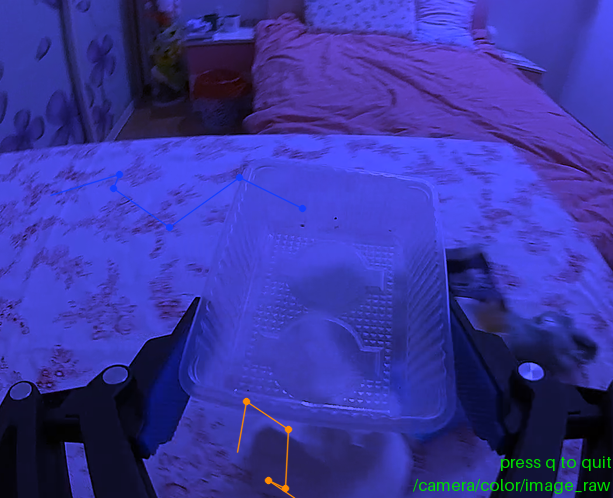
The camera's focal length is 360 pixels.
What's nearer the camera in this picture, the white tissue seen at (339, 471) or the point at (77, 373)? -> Closer: the white tissue seen at (339, 471)
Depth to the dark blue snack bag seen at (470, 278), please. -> Maybe 21.4 cm.
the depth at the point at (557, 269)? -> Around 28.5 cm.
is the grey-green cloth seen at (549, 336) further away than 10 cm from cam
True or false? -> True.
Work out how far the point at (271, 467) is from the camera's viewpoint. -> Roughly 14.6 cm from the viewpoint.
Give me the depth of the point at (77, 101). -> Its depth is about 134.8 cm.
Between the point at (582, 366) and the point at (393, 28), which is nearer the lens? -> Pretty sure it's the point at (582, 366).
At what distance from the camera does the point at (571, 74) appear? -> That's 224.6 cm.
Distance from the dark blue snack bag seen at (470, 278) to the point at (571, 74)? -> That's roughly 335.6 cm.
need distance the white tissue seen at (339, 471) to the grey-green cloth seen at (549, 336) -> 15.6 cm
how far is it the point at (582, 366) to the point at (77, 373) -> approx 36.8 cm
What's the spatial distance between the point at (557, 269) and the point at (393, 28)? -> Around 197.5 cm.
